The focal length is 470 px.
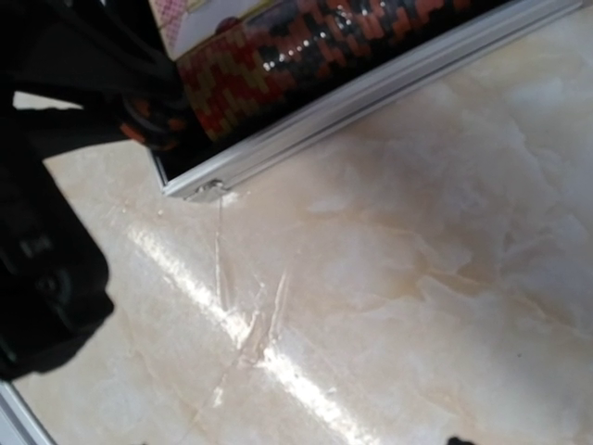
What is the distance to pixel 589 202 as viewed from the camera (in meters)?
0.17

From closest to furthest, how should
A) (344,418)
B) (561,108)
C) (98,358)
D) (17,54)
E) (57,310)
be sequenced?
(57,310), (17,54), (561,108), (344,418), (98,358)

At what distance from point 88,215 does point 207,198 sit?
79mm

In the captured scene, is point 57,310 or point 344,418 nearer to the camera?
point 57,310

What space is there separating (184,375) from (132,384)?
0.03 metres

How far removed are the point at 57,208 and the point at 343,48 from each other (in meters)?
0.12

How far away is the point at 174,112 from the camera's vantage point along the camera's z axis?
18.1 cm

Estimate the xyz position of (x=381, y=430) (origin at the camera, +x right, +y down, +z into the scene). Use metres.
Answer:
(0.037, 0.087, 0.186)

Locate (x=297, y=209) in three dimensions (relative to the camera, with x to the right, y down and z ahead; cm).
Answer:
(0.3, -0.6, 20.6)

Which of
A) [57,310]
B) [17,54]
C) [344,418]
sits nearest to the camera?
[57,310]

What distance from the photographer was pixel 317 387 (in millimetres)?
197

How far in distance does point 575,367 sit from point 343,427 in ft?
0.32

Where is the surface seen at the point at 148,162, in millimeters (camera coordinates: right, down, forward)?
(-73, -31, 236)

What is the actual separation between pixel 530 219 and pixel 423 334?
6.2 cm

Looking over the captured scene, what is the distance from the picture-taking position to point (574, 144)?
168mm

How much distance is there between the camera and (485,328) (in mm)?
176

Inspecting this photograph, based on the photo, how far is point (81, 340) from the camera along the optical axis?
89 millimetres

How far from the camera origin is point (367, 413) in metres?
0.19

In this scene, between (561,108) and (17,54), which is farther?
(561,108)

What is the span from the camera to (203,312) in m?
0.22

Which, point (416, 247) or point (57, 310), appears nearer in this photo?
point (57, 310)

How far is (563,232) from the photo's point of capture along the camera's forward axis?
0.551 feet

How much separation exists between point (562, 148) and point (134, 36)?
0.17 meters
